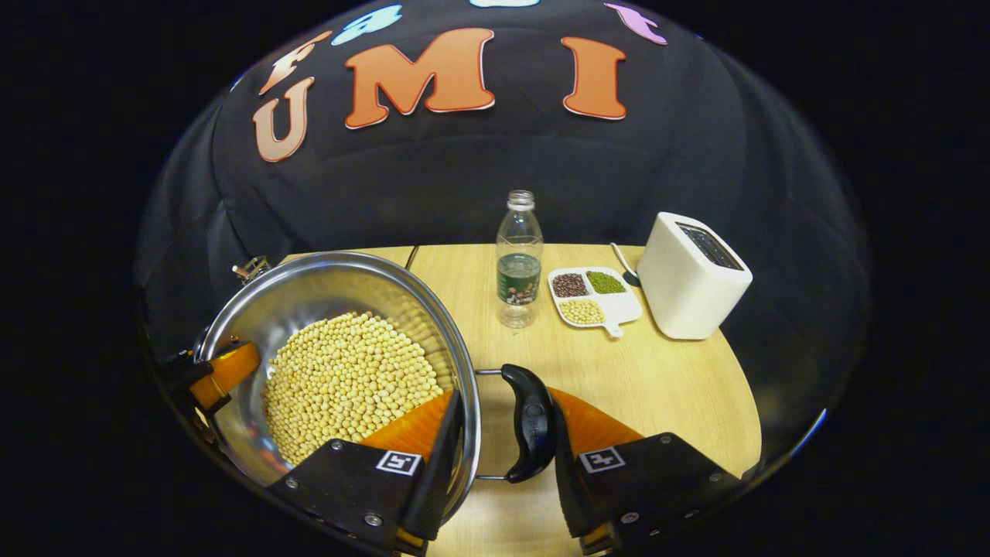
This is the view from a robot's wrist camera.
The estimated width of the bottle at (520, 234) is 4.9 cm.
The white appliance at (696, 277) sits 23.9 cm from the camera.
